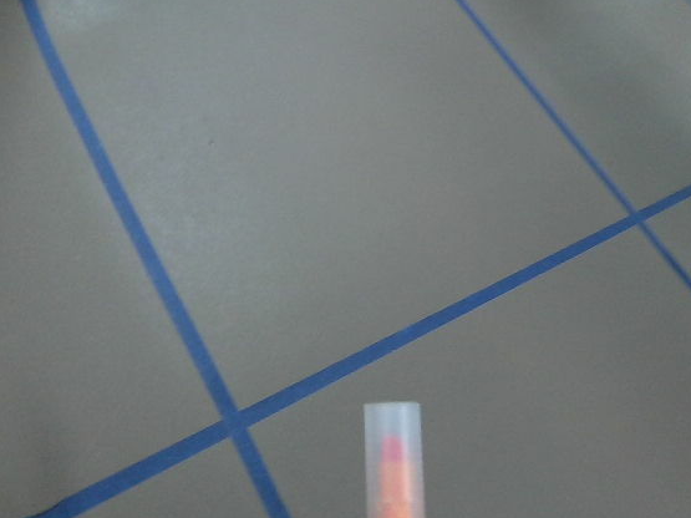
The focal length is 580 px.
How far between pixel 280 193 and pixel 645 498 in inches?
12.52

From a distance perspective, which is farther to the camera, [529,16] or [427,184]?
[529,16]

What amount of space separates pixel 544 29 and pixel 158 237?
49.0cm

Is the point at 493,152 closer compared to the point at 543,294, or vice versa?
the point at 543,294

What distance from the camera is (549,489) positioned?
0.354 meters

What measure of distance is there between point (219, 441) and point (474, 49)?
0.447 metres

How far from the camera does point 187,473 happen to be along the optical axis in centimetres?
29.9

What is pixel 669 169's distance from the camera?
0.567m

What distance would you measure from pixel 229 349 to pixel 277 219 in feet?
0.329

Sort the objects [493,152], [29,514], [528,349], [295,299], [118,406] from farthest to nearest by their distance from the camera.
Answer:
[493,152], [528,349], [295,299], [118,406], [29,514]

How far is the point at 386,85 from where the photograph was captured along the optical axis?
504mm

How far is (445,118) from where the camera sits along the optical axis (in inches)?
19.86

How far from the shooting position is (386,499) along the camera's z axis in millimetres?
165

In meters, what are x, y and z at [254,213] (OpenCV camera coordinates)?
(-0.062, -0.031, 0.395)

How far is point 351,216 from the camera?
0.418m

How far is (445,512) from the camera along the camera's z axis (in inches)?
12.91

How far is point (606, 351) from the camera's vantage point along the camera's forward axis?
0.424 metres

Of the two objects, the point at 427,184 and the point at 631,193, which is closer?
the point at 427,184

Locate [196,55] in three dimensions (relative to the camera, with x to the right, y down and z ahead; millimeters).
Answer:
(-116, -159, 454)

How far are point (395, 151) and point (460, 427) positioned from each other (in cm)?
22.2

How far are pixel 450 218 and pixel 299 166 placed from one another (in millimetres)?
122

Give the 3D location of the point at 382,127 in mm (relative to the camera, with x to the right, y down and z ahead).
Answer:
(31, -108, 475)

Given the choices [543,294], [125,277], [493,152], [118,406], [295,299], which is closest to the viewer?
[118,406]
